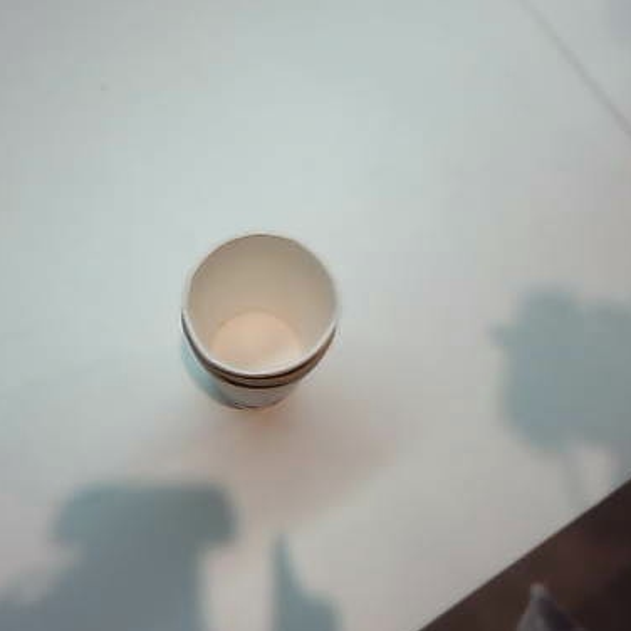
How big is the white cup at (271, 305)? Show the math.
True size ≈ 7.5 cm
Edge pixels: (199, 360), (323, 267)
Size in the image = sqrt((323 - 199)^2 + (360 - 267)^2) = 155 px
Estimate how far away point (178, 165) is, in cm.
50.4
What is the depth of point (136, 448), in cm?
44.0
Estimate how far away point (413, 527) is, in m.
0.440
